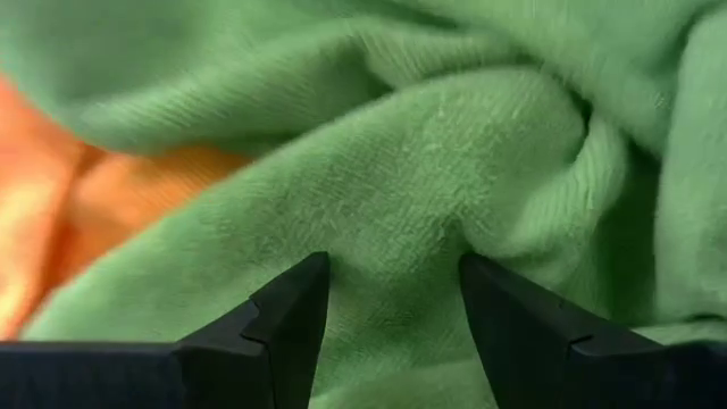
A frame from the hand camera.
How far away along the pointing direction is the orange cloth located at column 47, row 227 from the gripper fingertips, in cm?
1.0 cm or so.
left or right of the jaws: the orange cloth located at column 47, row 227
For the orange cloth located at column 47, row 227, it's left.
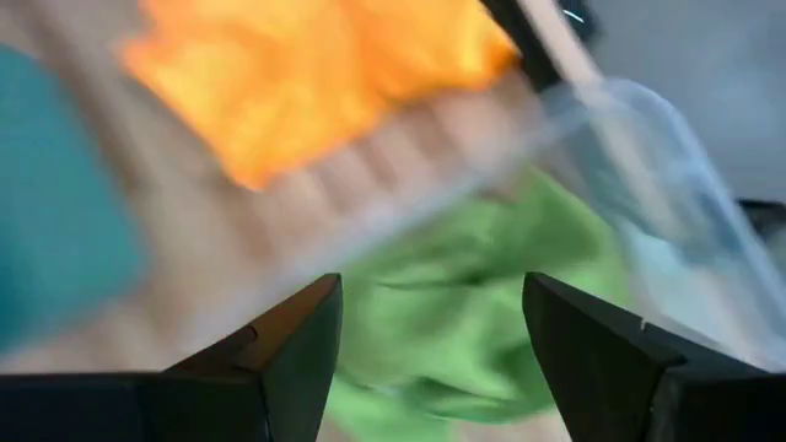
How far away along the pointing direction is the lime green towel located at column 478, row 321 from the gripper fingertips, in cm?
10.8 cm or so.
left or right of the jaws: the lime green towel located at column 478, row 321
For the lime green towel located at column 478, row 321, it's right.
